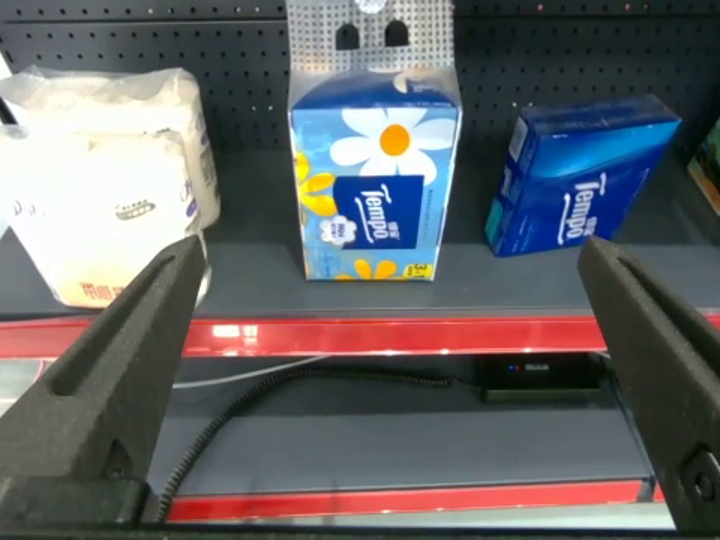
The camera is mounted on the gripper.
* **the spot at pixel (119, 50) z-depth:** 0.574 m
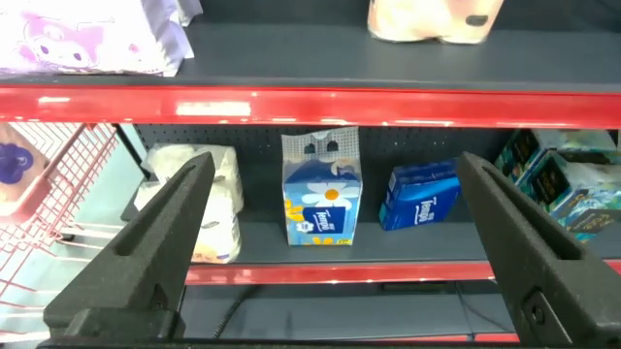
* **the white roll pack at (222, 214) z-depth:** 0.561 m
